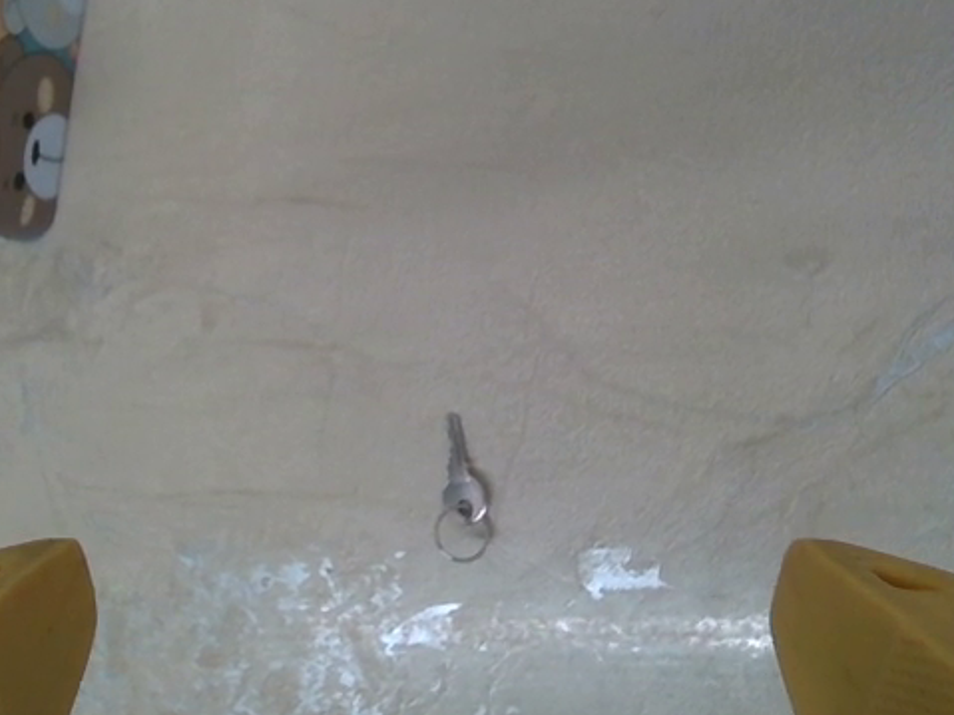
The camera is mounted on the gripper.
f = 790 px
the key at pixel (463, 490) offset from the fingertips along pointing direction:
106 mm
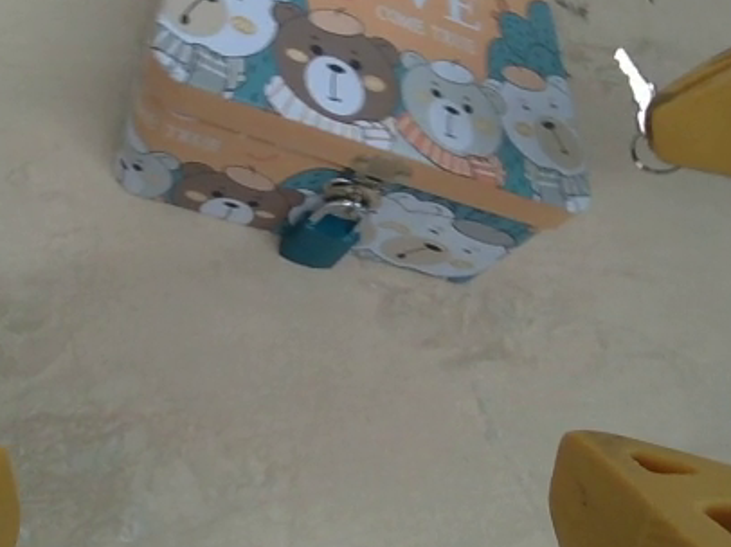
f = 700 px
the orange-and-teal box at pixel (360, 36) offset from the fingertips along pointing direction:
197 mm
